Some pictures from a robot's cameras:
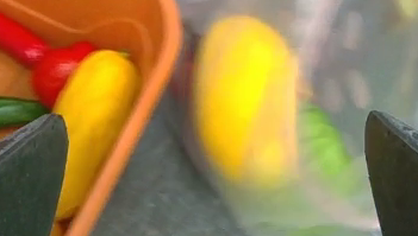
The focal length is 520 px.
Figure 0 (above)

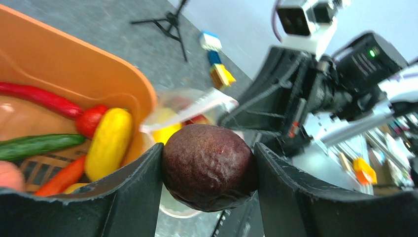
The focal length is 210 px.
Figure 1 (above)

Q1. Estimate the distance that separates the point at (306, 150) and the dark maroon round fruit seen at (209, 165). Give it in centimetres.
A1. 75.0cm

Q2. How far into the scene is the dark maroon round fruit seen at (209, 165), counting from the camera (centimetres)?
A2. 11.1cm

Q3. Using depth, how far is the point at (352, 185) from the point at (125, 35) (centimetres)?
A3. 95.6cm

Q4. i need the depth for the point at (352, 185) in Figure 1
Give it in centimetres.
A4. 82.8cm

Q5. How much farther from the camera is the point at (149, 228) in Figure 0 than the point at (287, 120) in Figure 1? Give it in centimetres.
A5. 17.0cm

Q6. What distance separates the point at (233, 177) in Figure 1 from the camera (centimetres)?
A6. 11.2cm

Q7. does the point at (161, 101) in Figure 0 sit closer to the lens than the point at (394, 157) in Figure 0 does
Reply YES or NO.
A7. NO

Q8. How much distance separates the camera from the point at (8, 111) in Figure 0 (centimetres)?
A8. 38.7cm

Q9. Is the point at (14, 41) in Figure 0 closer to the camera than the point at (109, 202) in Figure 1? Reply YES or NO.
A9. NO

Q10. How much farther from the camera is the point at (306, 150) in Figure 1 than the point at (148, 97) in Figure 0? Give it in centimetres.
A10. 48.1cm

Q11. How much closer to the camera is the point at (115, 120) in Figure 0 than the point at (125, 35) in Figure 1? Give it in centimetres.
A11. 21.8cm

